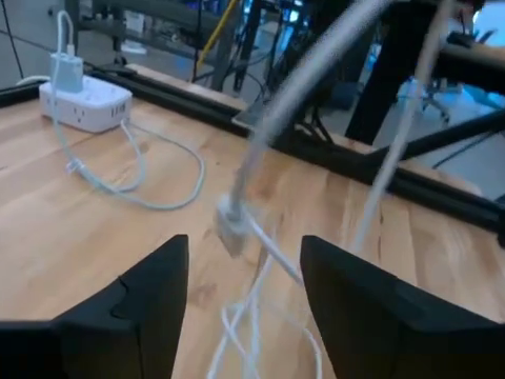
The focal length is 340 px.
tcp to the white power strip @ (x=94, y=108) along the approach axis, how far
About 376 mm
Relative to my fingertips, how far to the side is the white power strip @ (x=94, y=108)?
Left 176 mm
